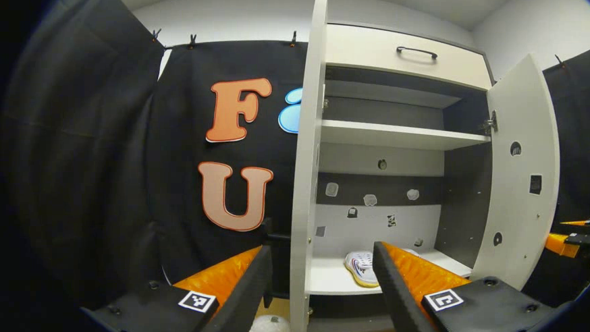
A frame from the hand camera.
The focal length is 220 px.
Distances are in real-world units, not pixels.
The point at 428,17 lies at a distance from the point at 364,197 of about 2025 mm.
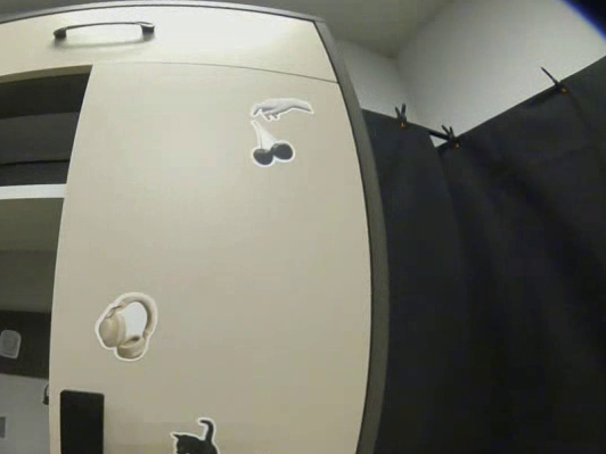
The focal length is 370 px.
The point at 52,141 lies at a distance from the point at 261,166 of about 408 mm.
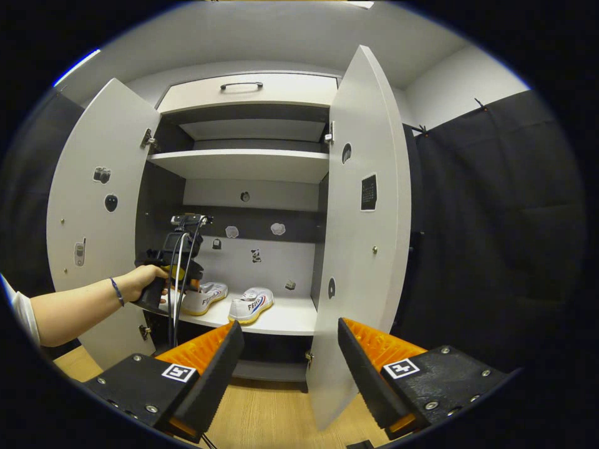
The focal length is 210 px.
The point at 372,229 lies at a distance from the point at 377,234 of about 15 mm.
